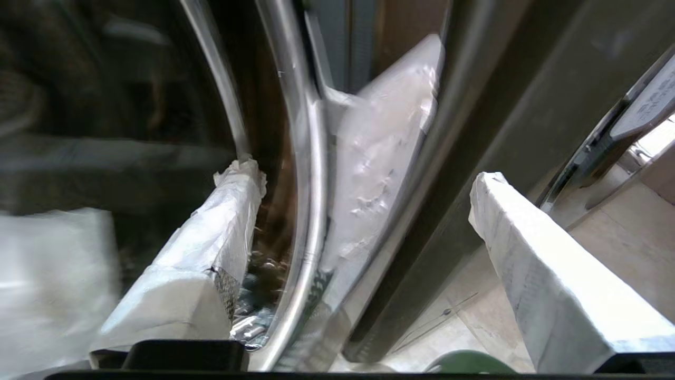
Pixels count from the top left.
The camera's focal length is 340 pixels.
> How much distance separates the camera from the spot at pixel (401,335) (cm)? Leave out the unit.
51.8
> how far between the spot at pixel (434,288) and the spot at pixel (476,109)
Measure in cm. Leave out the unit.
26.3
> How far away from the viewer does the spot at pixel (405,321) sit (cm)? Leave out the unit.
47.0
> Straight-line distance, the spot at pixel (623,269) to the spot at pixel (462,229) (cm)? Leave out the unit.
93.7
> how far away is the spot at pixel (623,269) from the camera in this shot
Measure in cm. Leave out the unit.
93.2
